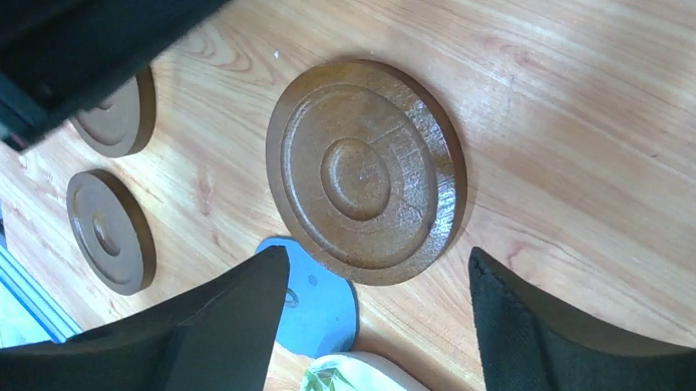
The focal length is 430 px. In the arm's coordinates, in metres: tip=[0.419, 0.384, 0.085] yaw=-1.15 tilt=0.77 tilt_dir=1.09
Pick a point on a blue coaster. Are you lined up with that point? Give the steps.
Blue coaster: pixel (319, 321)
Where the gripper would land if lowered straight down: (439, 213)
Offset right in the picture: about -0.080 m
Offset up in the picture: about -0.084 m
Picture right, in the arm's axes = (cos(yaw), sin(yaw)) = (cos(-1.15), sin(-1.15)) = (0.408, -0.913)
Picture up, in the arm's axes = (-sin(yaw), cos(yaw)) = (0.913, 0.408)
Move = offset right * picture right + offset up * picture up = -0.080 * (0.408, -0.913) + (-0.084) * (0.913, 0.408) = (-0.109, 0.039) m
Target = tip + move = (0.419, 0.384) + (-0.109, 0.039) = (0.310, 0.423) m
Length of the move = sqrt((-0.109)^2 + 0.039^2) = 0.116 m
Lined up (within 0.02 m)? 0.116 >= 0.02, so no
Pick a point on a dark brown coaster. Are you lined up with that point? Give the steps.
Dark brown coaster: pixel (115, 125)
Where the gripper would land if lowered straight down: (439, 213)
Offset right in the picture: about -0.246 m
Offset up in the picture: about 0.026 m
Picture right, in the arm's axes = (cos(yaw), sin(yaw)) = (cos(-1.15), sin(-1.15)) = (0.408, -0.913)
Picture up, in the arm's axes = (-sin(yaw), cos(yaw)) = (0.913, 0.408)
Move = offset right * picture right + offset up * picture up = -0.246 * (0.408, -0.913) + 0.026 * (0.913, 0.408) = (-0.077, 0.235) m
Target = tip + move = (0.419, 0.384) + (-0.077, 0.235) = (0.342, 0.619) m
Length of the move = sqrt((-0.077)^2 + 0.235^2) = 0.247 m
Lined up (within 0.02 m)? 0.247 >= 0.02, so no
